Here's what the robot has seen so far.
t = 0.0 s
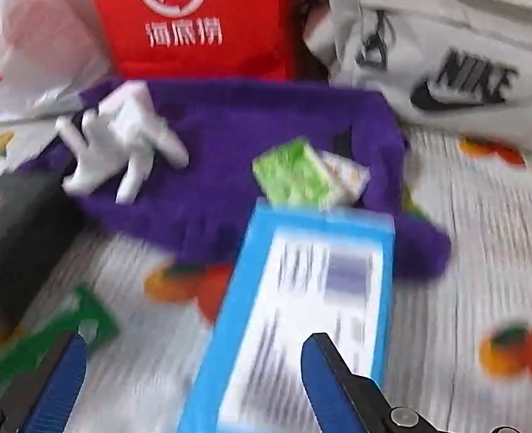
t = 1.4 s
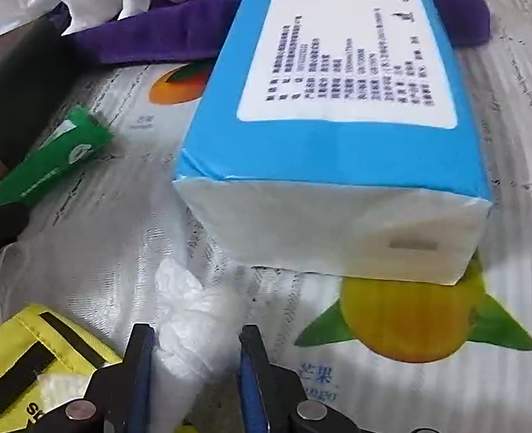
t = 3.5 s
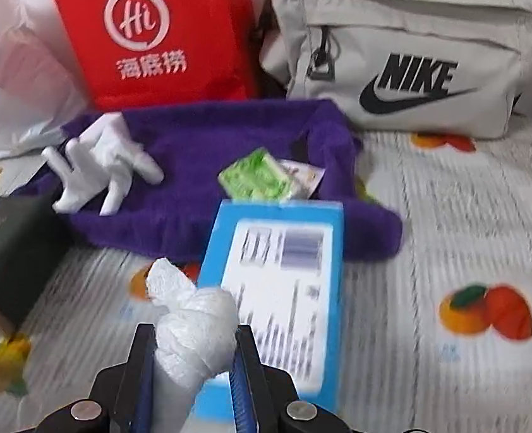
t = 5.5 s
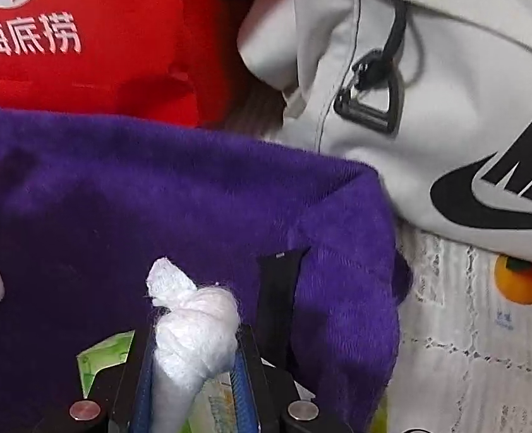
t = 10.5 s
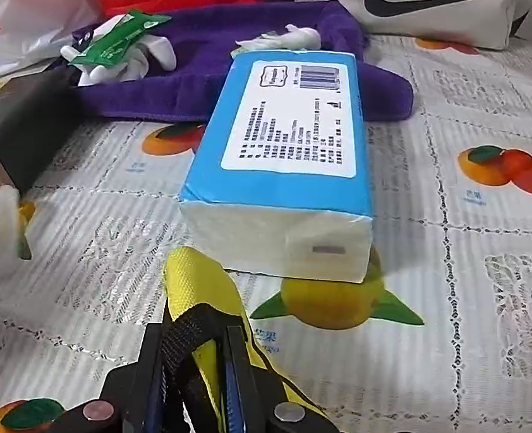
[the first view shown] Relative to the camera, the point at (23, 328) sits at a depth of 249 millimeters.
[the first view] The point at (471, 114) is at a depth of 359 millimeters.
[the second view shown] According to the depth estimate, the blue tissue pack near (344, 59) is 117 millimeters from the camera.
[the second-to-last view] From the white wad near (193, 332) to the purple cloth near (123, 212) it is 137 millimeters.
